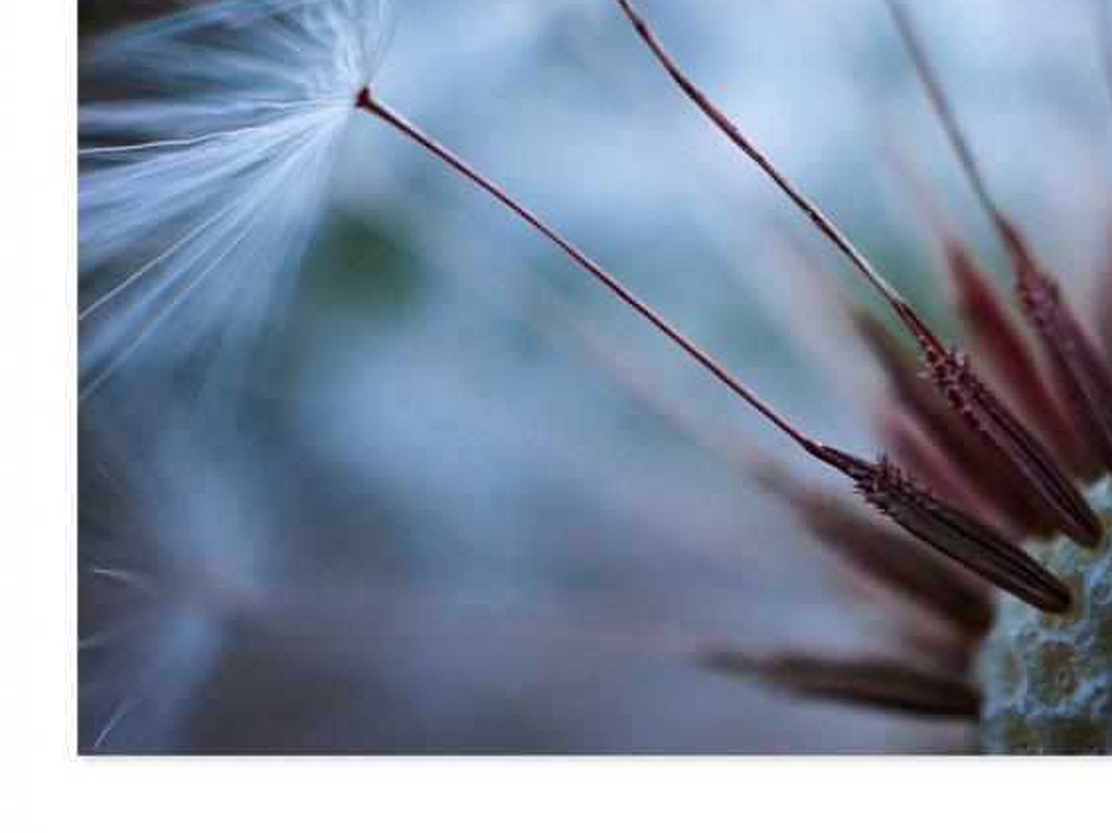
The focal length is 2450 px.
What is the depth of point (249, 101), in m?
0.035
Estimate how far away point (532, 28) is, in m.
0.039
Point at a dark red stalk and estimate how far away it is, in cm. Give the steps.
Pixel: (860, 472)
Edges: (356, 99), (1061, 608)
Span in pixels = sqrt((1061 - 356)^2 + (608 - 99)^2) = 870 px
Actual span ≈ 1.1 cm
Distance from the camera = focal length * actual span / span in pixels = 2450 * 1.1 / 870 = 3.1 cm
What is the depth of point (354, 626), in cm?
3.8
